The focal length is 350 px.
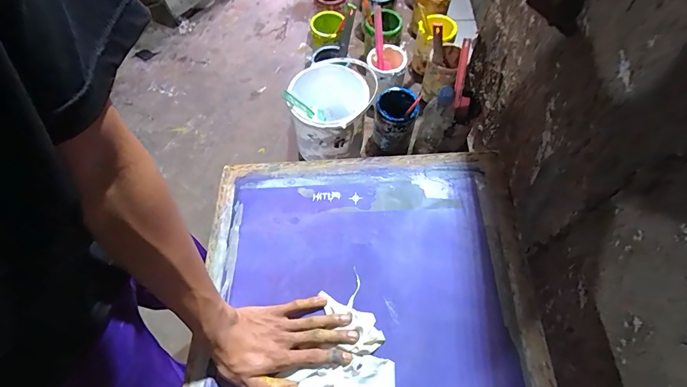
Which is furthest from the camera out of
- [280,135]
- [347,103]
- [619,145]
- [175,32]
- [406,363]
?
[175,32]

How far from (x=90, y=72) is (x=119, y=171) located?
0.263ft

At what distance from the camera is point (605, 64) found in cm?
63.1

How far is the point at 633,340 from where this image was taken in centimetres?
54.5

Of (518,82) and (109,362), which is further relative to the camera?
(518,82)

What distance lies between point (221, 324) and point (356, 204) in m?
0.252

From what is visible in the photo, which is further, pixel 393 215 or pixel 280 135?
pixel 280 135

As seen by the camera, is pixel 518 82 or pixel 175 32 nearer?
pixel 518 82

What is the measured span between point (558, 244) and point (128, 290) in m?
0.819

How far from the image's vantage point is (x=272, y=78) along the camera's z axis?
189.8cm

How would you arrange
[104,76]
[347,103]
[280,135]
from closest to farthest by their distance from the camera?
[104,76]
[347,103]
[280,135]

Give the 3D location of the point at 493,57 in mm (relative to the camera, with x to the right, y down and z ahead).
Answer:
(475, -431, 1121)

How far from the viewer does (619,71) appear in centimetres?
58.6

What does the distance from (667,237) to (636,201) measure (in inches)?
2.84

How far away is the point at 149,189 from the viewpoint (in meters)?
0.311

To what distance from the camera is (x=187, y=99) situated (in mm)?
1834

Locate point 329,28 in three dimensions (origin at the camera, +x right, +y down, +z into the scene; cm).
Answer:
(-4.2, -48.6, 104.6)

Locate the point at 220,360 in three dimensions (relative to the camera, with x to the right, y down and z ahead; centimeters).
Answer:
(-15.0, 20.4, 43.1)

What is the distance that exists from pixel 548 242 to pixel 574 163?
19.8 centimetres

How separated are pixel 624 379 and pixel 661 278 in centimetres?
19.3

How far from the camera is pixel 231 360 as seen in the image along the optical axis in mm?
429

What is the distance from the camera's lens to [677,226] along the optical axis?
0.467 m

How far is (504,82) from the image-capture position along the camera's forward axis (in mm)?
1046
